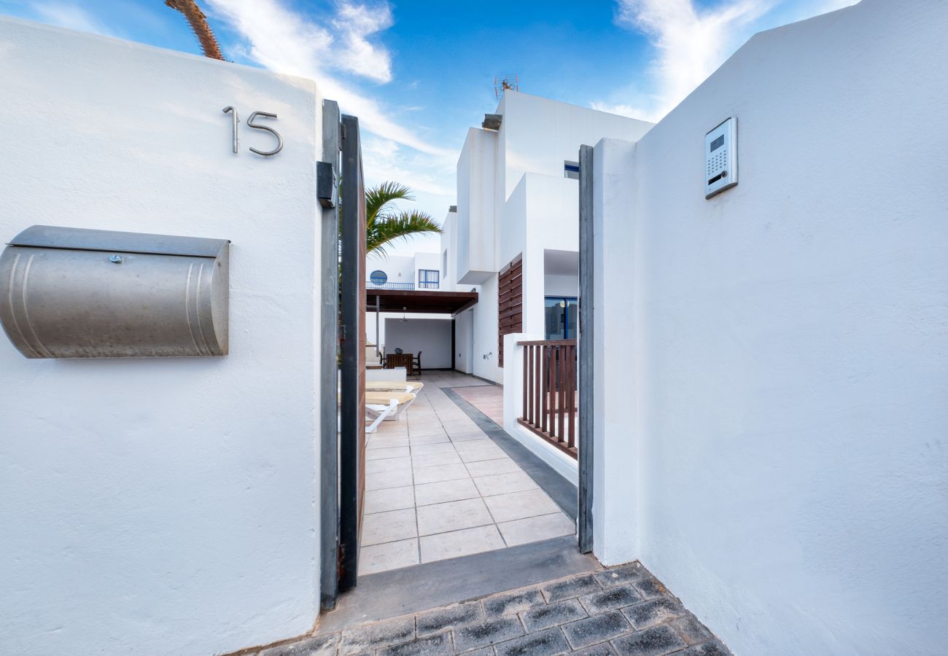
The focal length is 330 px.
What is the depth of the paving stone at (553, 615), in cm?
146.4
